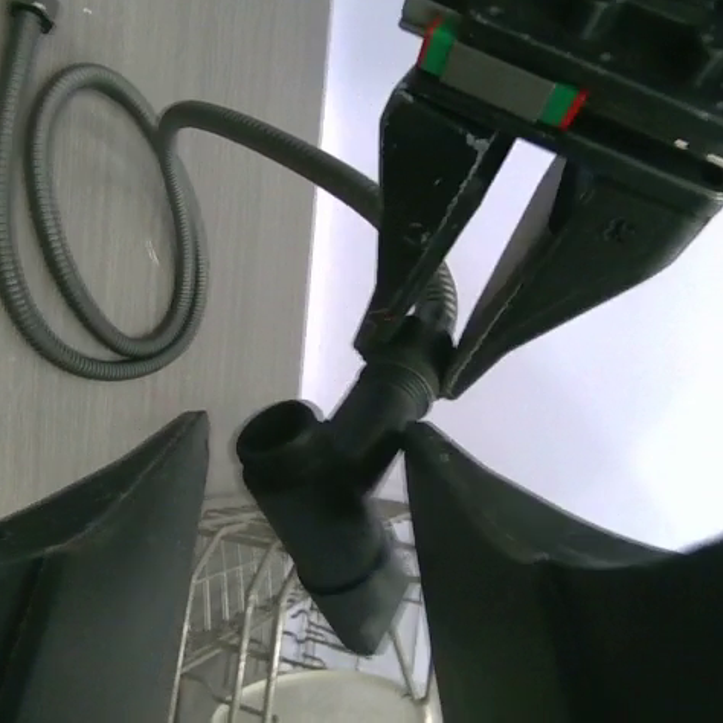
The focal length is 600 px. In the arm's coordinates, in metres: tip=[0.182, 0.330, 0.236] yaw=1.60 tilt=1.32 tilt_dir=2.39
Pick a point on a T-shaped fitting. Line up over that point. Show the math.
T-shaped fitting: pixel (325, 517)
Where the gripper would land: left of the image
Gap right in the image ~ -0.026 m, ignoring height (the point only appears right of the landing spot because of the viewpoint)
Gap up in the image ~ -0.011 m
Image right, in the arm's axes = (cos(yaw), sin(yaw)) = (cos(1.60), sin(1.60)) = (-0.029, 1.000)
Image up, in the arm's axes = (-sin(yaw), cos(yaw)) = (-1.000, -0.029)
Move = gap right * image right + gap up * image up = -0.026 * (-0.029, 1.000) + (-0.011) * (-1.000, -0.029) = (0.012, -0.026) m
Goal = tip + move = (0.182, 0.330) + (0.012, -0.026) = (0.194, 0.304) m
Distance to move = sqrt(0.012**2 + (-0.026)**2) = 0.029 m
Lined up already (within 0.02 m)? 0.029 >= 0.02, so no
